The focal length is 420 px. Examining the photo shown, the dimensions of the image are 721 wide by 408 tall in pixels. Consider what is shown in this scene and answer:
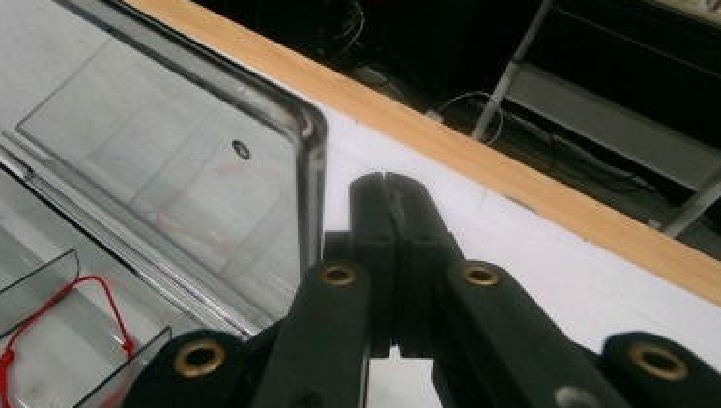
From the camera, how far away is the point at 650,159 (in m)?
1.439

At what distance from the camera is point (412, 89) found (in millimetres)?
1784

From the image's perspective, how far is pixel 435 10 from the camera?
1.568 m

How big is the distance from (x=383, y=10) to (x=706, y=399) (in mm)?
1982

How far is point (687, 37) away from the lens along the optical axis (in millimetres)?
824

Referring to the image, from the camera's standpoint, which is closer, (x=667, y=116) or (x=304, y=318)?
(x=304, y=318)

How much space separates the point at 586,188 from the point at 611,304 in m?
1.574

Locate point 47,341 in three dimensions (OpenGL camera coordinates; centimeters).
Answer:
(-13.2, -5.8, -17.3)

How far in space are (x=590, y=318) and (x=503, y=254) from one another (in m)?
0.063

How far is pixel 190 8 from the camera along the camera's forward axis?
0.482 metres

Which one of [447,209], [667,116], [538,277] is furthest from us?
[667,116]

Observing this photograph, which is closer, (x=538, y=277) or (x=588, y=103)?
(x=538, y=277)

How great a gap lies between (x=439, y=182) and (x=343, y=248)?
0.248 m

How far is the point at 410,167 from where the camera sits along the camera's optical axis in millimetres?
330

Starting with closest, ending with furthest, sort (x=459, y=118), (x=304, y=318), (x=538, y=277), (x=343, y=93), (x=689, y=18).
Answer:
(x=304, y=318) < (x=538, y=277) < (x=343, y=93) < (x=689, y=18) < (x=459, y=118)

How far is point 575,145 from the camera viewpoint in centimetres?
188.2

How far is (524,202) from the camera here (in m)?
0.365

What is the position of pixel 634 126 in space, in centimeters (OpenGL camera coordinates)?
(91.5, 25.8, -141.3)

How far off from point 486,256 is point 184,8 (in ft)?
1.429

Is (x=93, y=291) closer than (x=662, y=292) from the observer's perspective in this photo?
Yes

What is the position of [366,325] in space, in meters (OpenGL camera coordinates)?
(0.001, -0.018, -0.062)

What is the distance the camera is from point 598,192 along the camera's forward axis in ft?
5.487

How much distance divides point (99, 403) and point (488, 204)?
0.266 m
